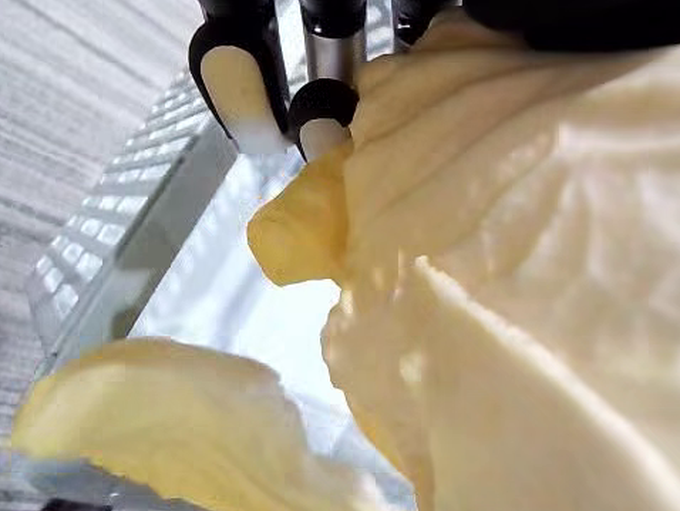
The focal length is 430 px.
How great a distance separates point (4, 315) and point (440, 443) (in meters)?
0.653

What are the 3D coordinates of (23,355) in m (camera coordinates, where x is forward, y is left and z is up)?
(0.569, 0.376, -0.118)

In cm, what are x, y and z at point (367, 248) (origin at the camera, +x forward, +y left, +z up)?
(7.9, -0.5, 0.1)

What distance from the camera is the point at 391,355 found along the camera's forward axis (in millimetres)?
77

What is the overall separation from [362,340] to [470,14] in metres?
0.062

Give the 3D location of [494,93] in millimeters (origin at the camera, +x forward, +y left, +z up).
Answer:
(64, -24, 25)

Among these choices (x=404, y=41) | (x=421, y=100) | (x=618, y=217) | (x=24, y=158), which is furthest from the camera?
(x=24, y=158)

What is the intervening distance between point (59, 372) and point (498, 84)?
143mm

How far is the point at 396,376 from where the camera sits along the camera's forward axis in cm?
7.6

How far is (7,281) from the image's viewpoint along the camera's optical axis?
0.580 metres

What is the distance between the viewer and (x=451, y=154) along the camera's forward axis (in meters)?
0.067

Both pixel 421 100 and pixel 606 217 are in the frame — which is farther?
pixel 421 100

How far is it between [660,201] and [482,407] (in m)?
0.035

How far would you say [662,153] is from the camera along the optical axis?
5.0 cm

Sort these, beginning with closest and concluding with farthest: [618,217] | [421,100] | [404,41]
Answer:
[618,217]
[421,100]
[404,41]

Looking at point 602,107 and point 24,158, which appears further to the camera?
point 24,158

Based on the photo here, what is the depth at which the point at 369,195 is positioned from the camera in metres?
0.080

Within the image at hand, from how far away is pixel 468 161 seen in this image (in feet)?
0.204

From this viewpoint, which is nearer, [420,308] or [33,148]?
[420,308]

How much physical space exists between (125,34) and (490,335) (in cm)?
88.7

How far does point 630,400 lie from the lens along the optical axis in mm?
45

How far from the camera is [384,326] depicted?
7.8 cm

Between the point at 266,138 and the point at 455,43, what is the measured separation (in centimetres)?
6.9
